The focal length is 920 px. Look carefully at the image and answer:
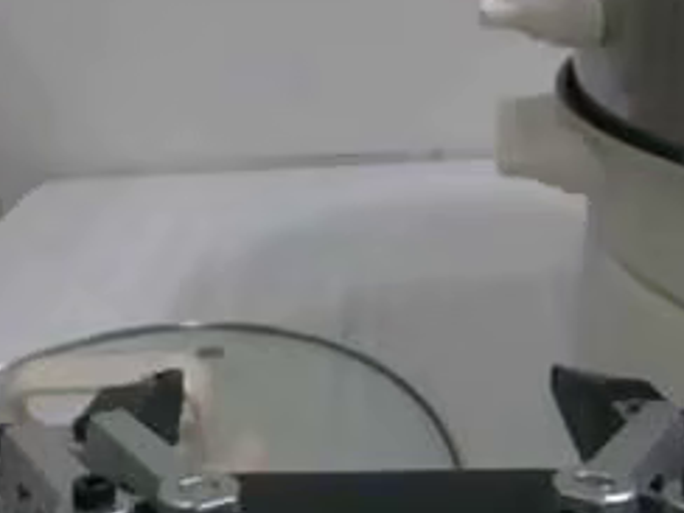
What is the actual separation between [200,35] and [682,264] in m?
0.488

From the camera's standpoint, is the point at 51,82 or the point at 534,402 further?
the point at 51,82

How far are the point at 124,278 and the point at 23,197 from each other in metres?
0.198

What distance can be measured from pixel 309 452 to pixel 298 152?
14.83 inches

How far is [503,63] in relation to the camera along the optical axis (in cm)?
70.9

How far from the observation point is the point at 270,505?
0.556 feet

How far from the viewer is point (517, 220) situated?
633 mm

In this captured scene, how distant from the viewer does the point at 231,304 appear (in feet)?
1.824

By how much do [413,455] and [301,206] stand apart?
0.303m

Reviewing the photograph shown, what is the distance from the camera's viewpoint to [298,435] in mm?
433

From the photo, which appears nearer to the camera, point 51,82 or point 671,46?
point 671,46

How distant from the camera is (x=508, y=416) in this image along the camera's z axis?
44.1cm

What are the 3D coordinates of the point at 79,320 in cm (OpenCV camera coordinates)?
(-15.7, 3.8, 55.2)

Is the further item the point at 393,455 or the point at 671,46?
the point at 393,455

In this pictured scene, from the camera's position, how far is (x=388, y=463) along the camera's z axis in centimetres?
40.8

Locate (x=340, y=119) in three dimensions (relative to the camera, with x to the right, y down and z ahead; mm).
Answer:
(-2, -112, 739)

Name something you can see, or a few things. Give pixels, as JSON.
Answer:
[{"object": "round glass lid", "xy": [315, 379]}]

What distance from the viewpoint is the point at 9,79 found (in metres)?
0.744
